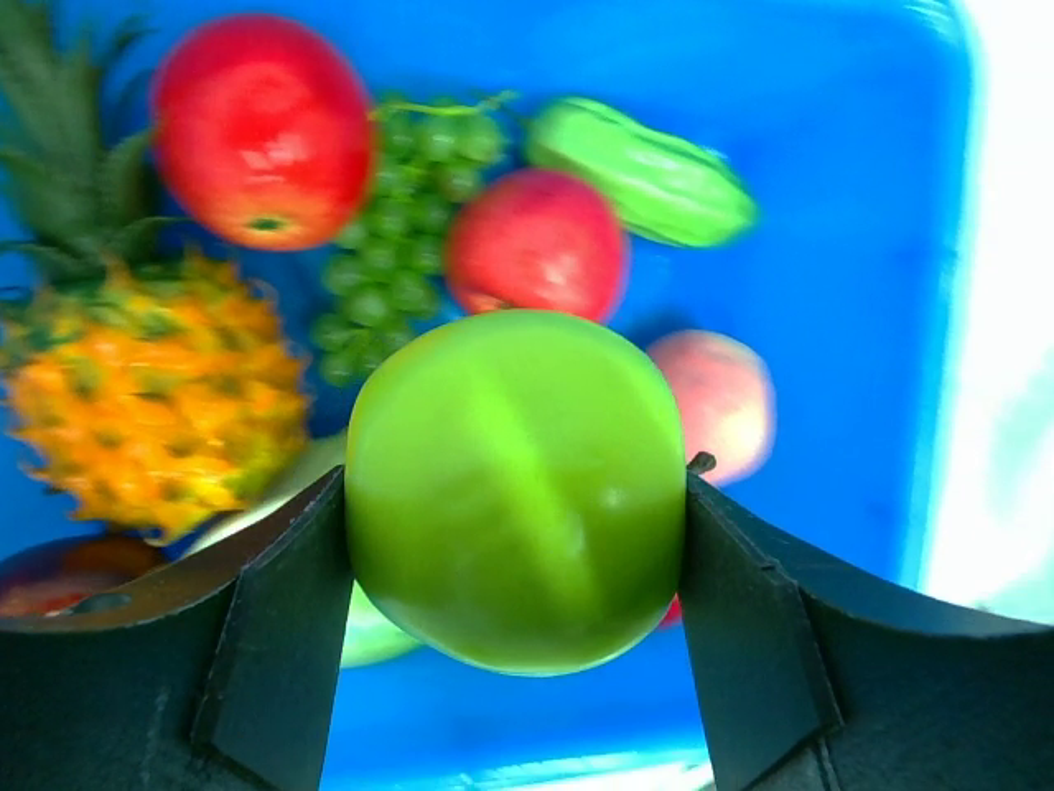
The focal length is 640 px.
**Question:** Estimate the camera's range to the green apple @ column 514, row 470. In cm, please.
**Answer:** 11.2

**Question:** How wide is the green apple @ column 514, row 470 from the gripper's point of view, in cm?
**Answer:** 6.3

